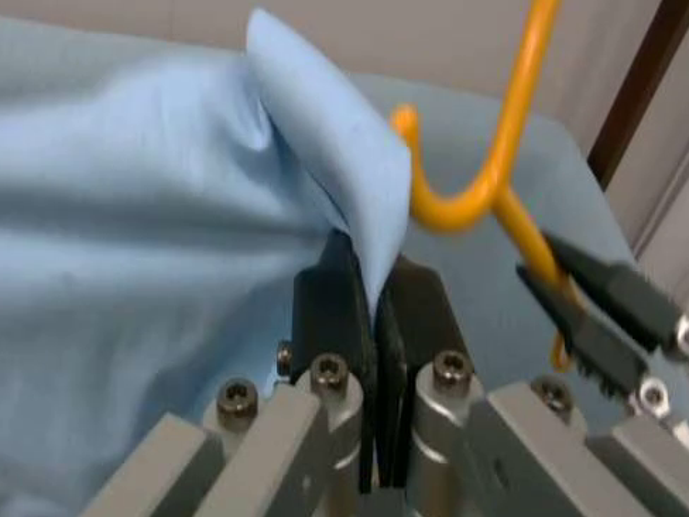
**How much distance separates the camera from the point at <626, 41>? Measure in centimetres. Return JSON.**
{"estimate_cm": 84.0}

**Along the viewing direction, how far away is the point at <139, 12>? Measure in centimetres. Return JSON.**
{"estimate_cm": 57.8}

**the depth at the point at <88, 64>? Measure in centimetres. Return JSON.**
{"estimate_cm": 49.8}

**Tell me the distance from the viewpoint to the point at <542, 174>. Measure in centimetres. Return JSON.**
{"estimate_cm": 77.0}

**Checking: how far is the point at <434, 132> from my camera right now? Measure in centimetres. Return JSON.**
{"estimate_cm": 69.5}

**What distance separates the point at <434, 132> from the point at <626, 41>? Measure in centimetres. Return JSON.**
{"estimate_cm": 41.5}

